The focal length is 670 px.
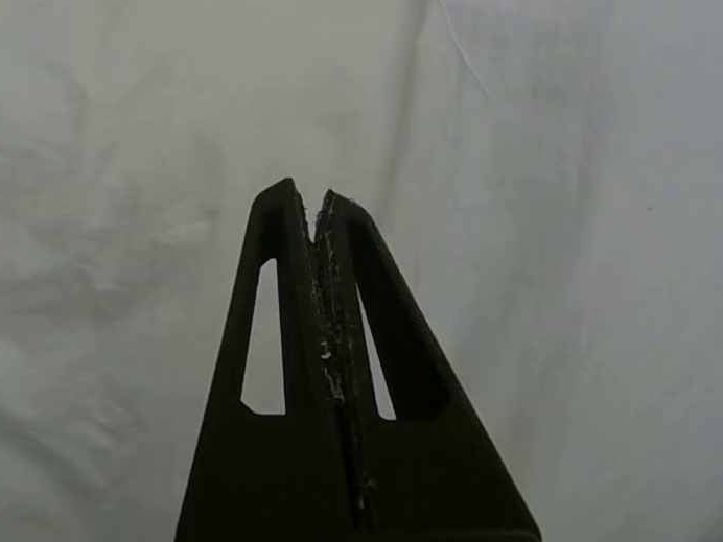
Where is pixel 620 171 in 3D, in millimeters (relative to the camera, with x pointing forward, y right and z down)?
(296, 106, -42)

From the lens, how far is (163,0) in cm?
33.0

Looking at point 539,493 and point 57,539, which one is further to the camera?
point 57,539

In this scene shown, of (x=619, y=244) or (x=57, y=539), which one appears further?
(x=57, y=539)

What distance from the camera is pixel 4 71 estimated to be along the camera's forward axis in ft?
1.02

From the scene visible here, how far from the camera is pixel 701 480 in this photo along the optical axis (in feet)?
0.95

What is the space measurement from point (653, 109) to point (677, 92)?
1.2cm

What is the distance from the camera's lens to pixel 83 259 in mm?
315

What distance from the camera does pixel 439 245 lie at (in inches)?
11.99

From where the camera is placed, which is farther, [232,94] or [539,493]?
[232,94]

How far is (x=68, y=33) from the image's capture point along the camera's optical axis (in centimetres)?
31.9

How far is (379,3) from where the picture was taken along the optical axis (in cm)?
32.8

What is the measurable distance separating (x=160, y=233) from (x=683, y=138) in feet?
0.76

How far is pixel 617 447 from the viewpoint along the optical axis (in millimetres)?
288

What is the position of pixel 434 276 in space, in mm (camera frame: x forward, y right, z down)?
(305, 31, 2)

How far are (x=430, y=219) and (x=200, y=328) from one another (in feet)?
0.40

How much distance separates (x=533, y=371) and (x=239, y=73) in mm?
189

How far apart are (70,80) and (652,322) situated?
283mm

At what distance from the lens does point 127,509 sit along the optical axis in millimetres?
328

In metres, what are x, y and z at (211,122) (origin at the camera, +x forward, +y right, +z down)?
(0.312, -0.071, -0.070)
